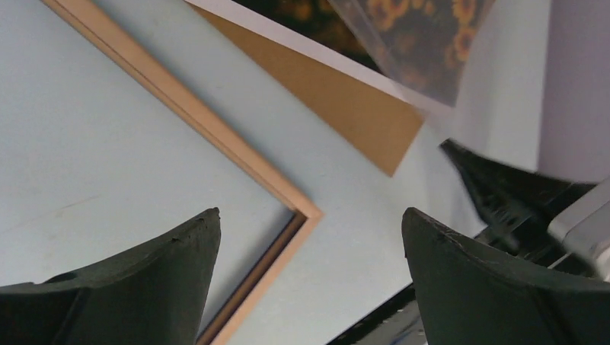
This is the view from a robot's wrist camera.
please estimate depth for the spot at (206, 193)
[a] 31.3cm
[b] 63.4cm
a
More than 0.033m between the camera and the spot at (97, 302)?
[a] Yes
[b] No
a
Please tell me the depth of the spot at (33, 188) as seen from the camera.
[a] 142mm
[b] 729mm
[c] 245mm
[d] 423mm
c
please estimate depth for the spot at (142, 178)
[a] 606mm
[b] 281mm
b
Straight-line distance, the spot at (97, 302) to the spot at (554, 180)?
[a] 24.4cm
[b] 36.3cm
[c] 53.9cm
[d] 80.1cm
a
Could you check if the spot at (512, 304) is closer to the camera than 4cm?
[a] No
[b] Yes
a
